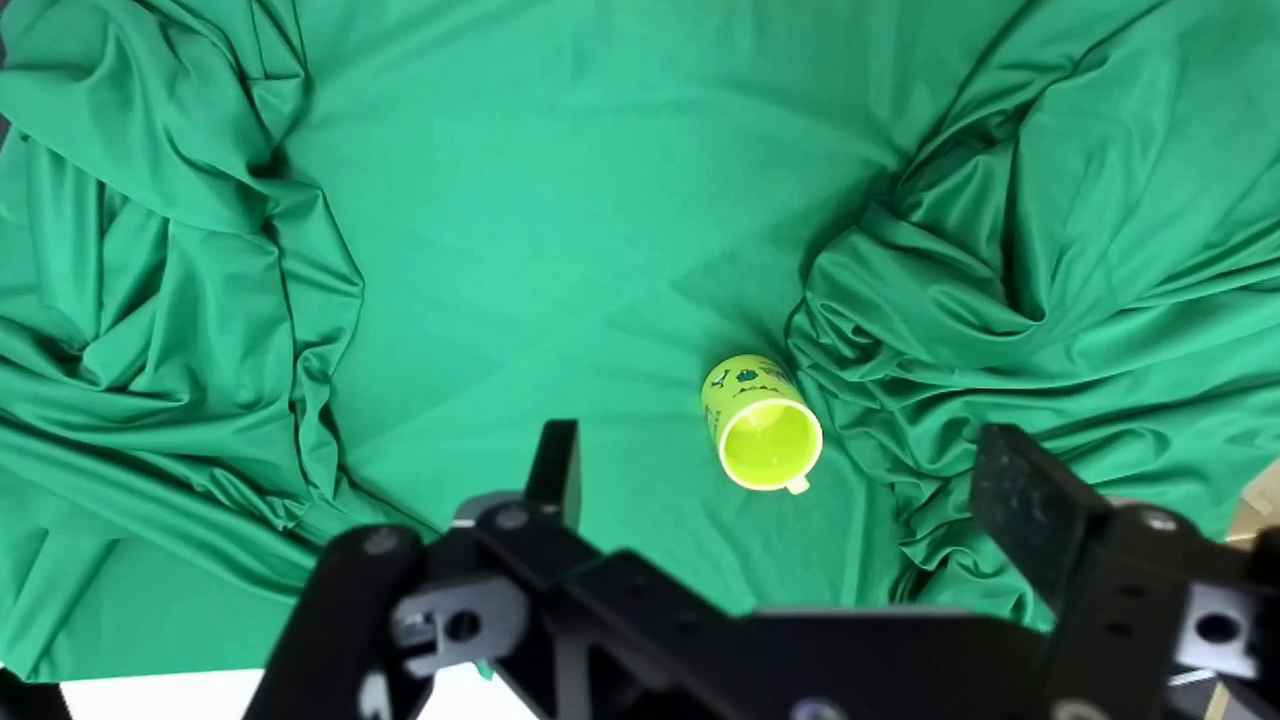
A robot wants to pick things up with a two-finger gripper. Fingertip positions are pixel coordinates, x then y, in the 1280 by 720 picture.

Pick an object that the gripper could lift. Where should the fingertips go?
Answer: [[705, 437], [794, 377]]

